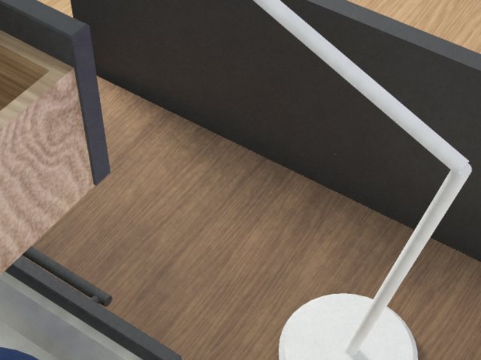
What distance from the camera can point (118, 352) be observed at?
76.7cm

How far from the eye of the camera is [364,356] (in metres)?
0.858

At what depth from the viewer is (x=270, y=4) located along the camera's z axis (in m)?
0.650

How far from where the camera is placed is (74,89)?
463mm

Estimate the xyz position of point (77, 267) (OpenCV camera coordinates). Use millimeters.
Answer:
(-161, 86, 943)

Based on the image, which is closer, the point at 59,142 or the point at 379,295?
the point at 59,142

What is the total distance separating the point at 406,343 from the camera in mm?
867

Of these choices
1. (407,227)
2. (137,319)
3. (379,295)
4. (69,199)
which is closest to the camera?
(69,199)

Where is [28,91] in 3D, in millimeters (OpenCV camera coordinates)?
(-98, -41, 444)

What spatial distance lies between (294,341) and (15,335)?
0.254 m

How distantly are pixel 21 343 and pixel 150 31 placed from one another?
36.3cm

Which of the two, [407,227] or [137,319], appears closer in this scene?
[137,319]

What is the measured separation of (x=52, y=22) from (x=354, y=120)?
0.529m

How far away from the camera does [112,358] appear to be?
0.778 metres

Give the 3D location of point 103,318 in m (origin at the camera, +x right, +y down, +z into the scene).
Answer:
(-0.110, 0.111, 0.765)

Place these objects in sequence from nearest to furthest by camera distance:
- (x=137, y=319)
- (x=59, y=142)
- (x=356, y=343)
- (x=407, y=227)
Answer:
1. (x=59, y=142)
2. (x=356, y=343)
3. (x=137, y=319)
4. (x=407, y=227)

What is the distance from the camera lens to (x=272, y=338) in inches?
35.07

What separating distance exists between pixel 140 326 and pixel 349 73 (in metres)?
0.375

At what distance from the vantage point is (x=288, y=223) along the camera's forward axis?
3.219ft

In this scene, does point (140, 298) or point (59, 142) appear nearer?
point (59, 142)

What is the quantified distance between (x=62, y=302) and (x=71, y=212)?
0.709 feet

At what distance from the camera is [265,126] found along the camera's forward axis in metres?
1.023

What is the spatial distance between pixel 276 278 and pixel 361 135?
0.164 meters
